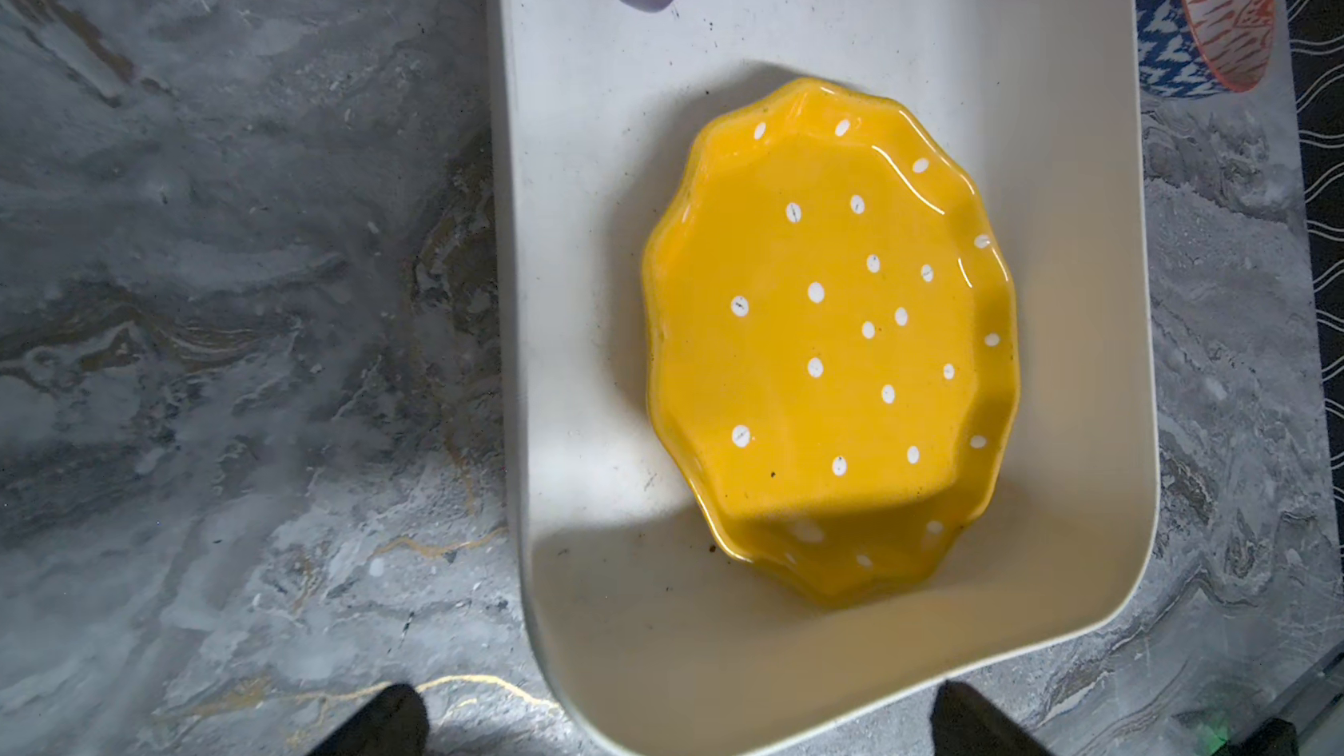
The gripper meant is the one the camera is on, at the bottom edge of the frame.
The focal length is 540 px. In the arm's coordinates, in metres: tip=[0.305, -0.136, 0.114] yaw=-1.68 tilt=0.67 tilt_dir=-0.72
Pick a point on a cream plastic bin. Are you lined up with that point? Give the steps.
Cream plastic bin: at (1027, 121)
Spot straight below the gripper: (552, 585)
Error right in the image ≈ 0.209 m
Error up in the image ≈ 0.186 m
Image right, in the arm's axes = (cos(yaw), sin(yaw)) = (cos(-1.68), sin(-1.68)) = (-0.109, -0.994)
Image up, in the arm's axes = (-sin(yaw), cos(yaw)) = (0.994, -0.109)
Move = error right × image right + error up × image up = 0.209 × (-0.109, -0.994) + 0.186 × (0.994, -0.109) = (0.162, -0.228) m
Goal = tip + move = (0.305, -0.136) + (0.162, -0.228) = (0.467, -0.364) m
Length of the move = √(0.162² + (-0.228)²) = 0.280 m
Lined up (within 0.02 m)? 0.280 ≥ 0.02, so no
